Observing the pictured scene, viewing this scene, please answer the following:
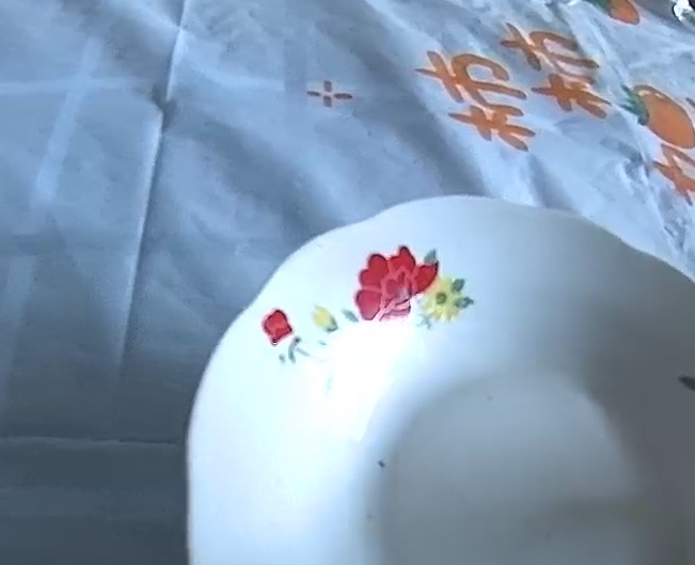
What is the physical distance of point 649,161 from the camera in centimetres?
33.5

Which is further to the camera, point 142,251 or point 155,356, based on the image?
point 142,251

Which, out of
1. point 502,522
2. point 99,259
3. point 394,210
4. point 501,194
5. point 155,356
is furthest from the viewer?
point 501,194

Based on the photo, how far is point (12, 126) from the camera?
27.5 centimetres

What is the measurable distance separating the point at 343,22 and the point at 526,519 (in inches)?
11.61

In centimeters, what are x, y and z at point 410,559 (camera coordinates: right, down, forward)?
(1.6, 6.3, 14.1)

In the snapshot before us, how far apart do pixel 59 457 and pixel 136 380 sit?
0.122 ft

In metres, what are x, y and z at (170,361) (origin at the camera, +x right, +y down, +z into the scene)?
(-0.061, 0.026, 0.217)

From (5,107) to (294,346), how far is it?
9.01 inches

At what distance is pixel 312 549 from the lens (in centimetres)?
12.9

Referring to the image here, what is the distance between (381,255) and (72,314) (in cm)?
12.1

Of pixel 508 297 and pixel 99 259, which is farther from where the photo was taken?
pixel 99 259

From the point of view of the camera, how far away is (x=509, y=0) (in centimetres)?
41.6

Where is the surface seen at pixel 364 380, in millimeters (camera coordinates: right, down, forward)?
(4, 24, 160)

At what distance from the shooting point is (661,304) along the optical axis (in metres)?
0.181

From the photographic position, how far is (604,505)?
15.8cm

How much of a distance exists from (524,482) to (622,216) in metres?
0.191

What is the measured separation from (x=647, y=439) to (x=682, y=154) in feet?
0.806

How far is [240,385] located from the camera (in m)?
0.134

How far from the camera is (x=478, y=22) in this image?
15.10 inches

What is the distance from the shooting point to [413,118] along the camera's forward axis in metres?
0.312

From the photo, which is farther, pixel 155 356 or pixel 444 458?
pixel 155 356

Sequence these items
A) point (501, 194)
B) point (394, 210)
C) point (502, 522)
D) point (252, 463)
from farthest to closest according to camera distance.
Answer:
point (501, 194)
point (394, 210)
point (502, 522)
point (252, 463)
